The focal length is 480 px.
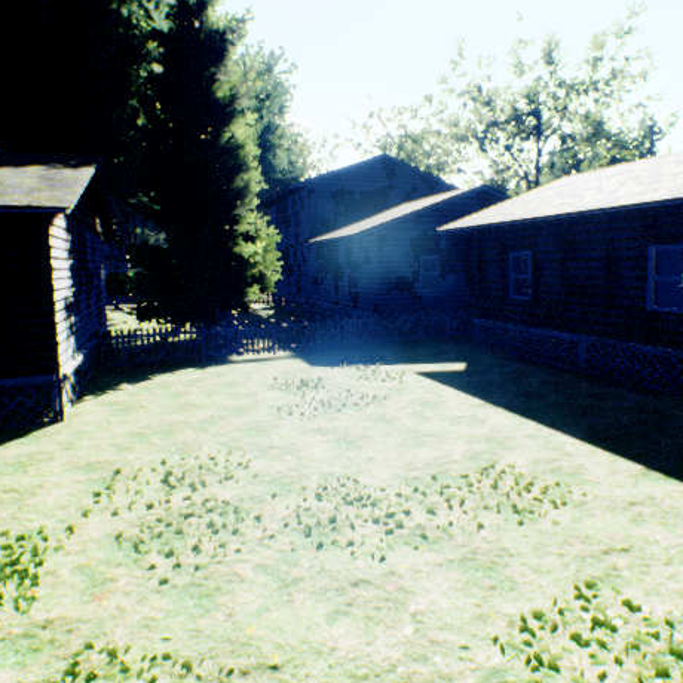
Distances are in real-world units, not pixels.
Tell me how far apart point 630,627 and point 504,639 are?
1.16 m

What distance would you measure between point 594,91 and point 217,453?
4206 cm

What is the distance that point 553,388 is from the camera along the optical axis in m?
12.2

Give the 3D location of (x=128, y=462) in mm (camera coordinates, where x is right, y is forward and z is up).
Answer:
(-3621, 8331, -2027)

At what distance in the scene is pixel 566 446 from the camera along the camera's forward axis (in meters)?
8.47

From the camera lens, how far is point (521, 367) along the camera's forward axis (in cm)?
1463

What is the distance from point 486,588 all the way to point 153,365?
13850mm

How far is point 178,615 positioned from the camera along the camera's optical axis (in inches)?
187

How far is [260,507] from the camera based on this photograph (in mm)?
6708

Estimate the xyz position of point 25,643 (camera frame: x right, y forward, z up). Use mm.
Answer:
(-2787, 4467, -2651)

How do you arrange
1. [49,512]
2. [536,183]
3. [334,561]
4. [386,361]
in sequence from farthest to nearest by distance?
[536,183] → [386,361] → [49,512] → [334,561]

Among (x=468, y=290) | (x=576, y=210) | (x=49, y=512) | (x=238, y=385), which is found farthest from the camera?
(x=468, y=290)

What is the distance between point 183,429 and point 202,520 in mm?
3787

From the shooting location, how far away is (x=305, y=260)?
99.0 feet

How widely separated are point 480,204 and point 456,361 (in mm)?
9545

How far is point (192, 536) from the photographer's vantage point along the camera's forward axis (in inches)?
238

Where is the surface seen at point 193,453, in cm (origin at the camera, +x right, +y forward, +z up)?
(-261, 864, -195)

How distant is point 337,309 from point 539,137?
2961cm

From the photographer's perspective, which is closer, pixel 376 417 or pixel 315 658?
pixel 315 658

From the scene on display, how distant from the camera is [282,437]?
30.5 ft

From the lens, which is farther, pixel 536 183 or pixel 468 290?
pixel 536 183

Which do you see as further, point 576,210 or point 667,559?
point 576,210

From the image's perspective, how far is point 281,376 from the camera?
1429cm
